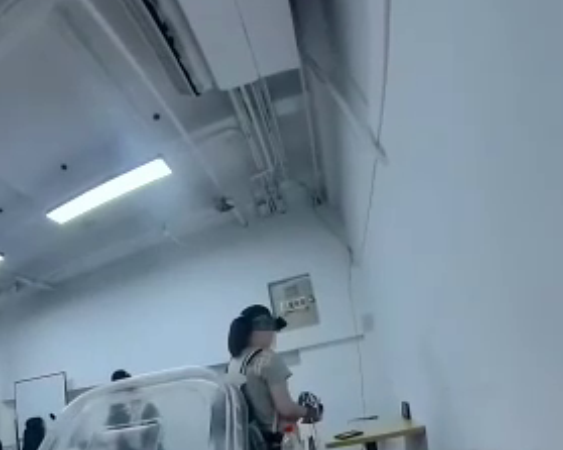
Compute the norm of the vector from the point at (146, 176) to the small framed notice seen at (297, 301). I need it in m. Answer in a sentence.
The point at (146, 176) and the small framed notice seen at (297, 301) sit about 1.86 m from each other.
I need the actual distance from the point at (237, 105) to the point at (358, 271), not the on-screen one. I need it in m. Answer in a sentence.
The actual distance between the point at (237, 105) and the point at (358, 271) is close to 1.85 m.
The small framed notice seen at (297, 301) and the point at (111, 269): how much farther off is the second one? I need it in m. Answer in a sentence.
Depth-wise, the point at (111, 269) exceeds the small framed notice seen at (297, 301) by 0.49 m.
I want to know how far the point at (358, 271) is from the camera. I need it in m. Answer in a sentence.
Measured from the camera, the point at (358, 271) is 3.03 m away.
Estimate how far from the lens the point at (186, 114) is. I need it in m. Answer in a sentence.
Along the camera's viewing axis, the point at (186, 114) is 2.55 m out.
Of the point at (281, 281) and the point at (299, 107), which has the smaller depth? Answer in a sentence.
From the camera's viewpoint, the closer of the point at (281, 281) and the point at (299, 107) is the point at (299, 107).
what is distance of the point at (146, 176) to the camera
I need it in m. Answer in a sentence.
Along the camera's viewing axis, the point at (146, 176) is 2.27 m out.
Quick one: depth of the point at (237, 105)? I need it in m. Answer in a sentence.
The distance from the camera to the point at (237, 105) comes out to 2.37 m.
